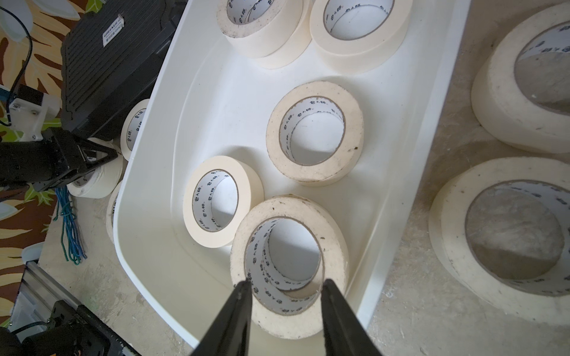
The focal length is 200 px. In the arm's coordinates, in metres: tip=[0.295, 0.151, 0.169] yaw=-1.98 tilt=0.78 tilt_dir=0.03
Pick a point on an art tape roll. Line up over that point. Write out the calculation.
Art tape roll: at (288, 315)
Going straight down, the gripper lands at: (322, 263)
Gap right in the picture: about -0.033 m
Gap up in the picture: about -0.043 m
Picture right, in the arm's axes = (cos(yaw), sin(yaw)) = (cos(-1.98), sin(-1.98)) = (-0.398, -0.917)
Picture up, in the arm's axes = (-sin(yaw), cos(yaw)) = (0.917, -0.398)
Move = gap right * picture right + gap up * picture up = -0.033 * (-0.398, -0.917) + (-0.043) * (0.917, -0.398) = (-0.026, 0.047) m
Target = tip + move = (0.295, 0.151) + (-0.026, 0.047) = (0.269, 0.198) m
Distance to move = sqrt((-0.026)^2 + 0.047^2) = 0.054 m
Lined up already (within 0.02 m)? 0.054 >= 0.02, so no
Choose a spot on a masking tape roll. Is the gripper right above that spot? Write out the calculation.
Masking tape roll: at (317, 97)
Going straight down, the gripper lands at: (322, 263)
Gap right in the picture: about -0.008 m
Gap up in the picture: about 0.171 m
Picture right, in the arm's axes = (cos(yaw), sin(yaw)) = (cos(-1.98), sin(-1.98)) = (-0.398, -0.917)
Picture up, in the arm's axes = (-sin(yaw), cos(yaw)) = (0.917, -0.398)
Move = gap right * picture right + gap up * picture up = -0.008 * (-0.398, -0.917) + 0.171 * (0.917, -0.398) = (0.160, -0.061) m
Target = tip + move = (0.295, 0.151) + (0.160, -0.061) = (0.455, 0.090) m
Distance to move = sqrt(0.160^2 + (-0.061)^2) = 0.171 m
Lined up (within 0.02 m)? 0.171 >= 0.02, so no
